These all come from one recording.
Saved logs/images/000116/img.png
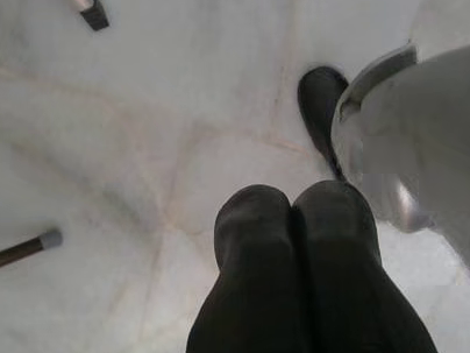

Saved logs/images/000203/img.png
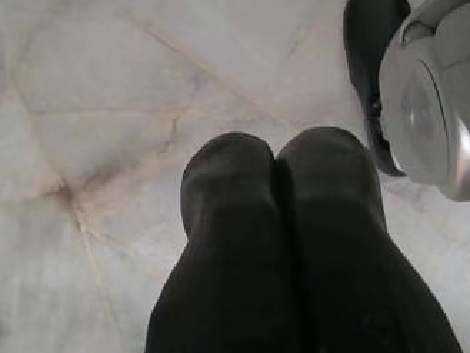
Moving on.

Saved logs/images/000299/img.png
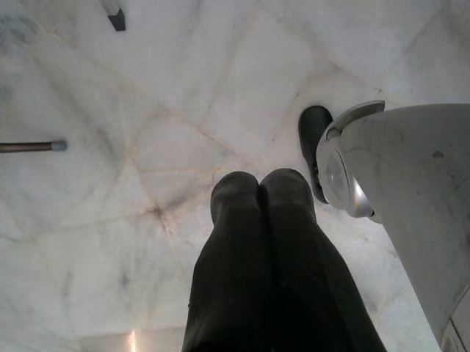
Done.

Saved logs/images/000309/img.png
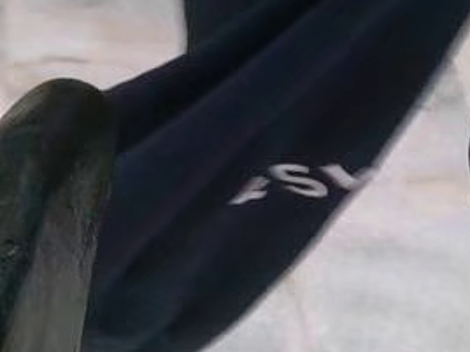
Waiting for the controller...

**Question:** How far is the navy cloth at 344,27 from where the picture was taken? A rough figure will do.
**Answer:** About 15 cm

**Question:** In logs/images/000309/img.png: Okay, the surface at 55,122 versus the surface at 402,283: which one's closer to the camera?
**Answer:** The surface at 55,122

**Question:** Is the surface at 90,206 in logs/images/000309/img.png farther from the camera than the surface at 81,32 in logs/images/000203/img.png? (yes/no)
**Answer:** No

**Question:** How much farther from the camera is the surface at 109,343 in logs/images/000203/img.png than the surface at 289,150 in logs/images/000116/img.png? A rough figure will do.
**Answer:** 11 cm

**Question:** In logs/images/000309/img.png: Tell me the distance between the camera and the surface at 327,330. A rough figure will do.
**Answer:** About 80 cm

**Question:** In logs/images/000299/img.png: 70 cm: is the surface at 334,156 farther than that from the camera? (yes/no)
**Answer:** No

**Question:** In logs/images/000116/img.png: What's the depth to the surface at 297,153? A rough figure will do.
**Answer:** About 60 cm

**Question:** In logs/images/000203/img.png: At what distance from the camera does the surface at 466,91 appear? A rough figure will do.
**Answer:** About 21 cm

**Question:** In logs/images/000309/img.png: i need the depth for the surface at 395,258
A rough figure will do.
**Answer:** About 84 cm

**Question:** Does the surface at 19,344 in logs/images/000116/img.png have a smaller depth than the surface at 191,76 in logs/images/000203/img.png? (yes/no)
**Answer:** No

